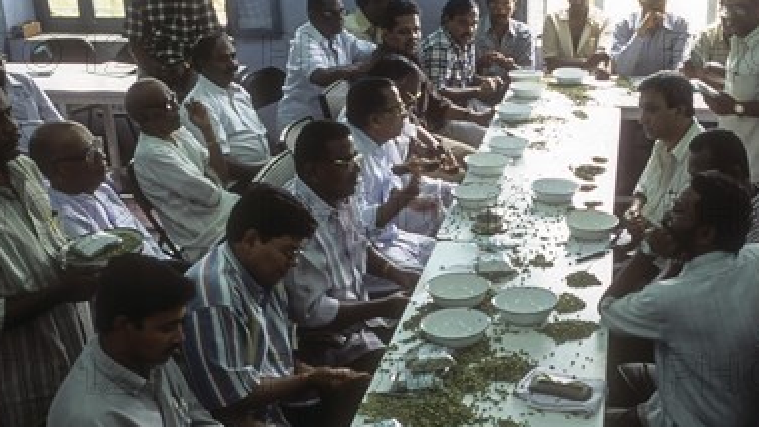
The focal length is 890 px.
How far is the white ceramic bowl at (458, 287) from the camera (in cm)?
340.8
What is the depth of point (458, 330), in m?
3.142
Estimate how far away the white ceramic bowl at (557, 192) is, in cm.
439.1
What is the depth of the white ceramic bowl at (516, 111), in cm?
572.3
